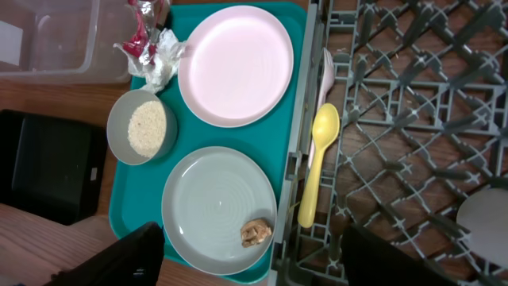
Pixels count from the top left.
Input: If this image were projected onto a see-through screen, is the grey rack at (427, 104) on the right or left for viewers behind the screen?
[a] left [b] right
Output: a
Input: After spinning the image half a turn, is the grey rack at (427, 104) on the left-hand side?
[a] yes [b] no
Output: a
